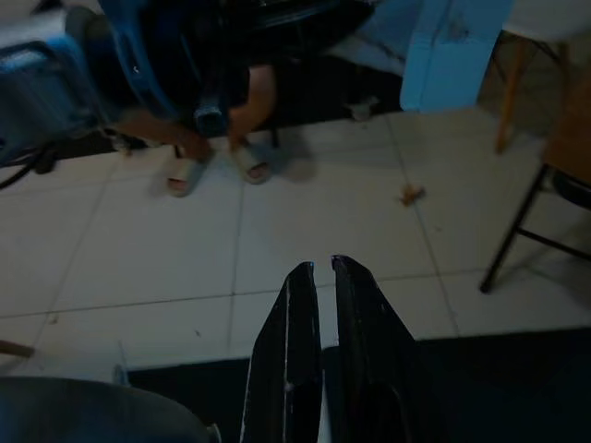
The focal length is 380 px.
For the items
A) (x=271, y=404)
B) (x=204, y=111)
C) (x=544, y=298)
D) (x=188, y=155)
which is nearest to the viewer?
(x=271, y=404)

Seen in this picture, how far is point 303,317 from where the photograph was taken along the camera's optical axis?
8.0cm

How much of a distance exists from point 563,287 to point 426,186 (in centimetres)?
41.6

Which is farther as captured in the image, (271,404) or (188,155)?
(188,155)

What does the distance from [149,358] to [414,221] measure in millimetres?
770

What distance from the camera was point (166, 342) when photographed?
3.079 ft

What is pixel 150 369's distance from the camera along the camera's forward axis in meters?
0.905

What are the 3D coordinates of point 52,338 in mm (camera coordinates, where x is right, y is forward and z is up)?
(-659, 1011, -336)

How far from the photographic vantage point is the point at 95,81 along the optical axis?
189 millimetres

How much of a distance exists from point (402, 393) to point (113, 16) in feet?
0.641

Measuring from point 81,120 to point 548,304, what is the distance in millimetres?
989

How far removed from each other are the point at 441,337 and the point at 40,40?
0.887 m

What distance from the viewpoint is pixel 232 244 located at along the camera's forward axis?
3.589 ft

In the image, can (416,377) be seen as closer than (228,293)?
Yes

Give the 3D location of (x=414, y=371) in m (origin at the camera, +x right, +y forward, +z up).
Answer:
(0.022, 0.070, -0.029)

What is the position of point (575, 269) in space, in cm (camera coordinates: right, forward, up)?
(66.1, 89.0, -13.3)

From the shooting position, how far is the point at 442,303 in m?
0.894

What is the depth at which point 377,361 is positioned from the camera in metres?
0.069

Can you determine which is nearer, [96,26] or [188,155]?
[96,26]

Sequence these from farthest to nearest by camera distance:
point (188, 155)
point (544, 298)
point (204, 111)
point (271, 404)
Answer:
point (188, 155) → point (544, 298) → point (204, 111) → point (271, 404)

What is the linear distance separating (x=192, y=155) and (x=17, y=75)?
1152 mm

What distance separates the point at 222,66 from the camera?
0.627 ft

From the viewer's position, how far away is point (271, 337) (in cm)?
7.8
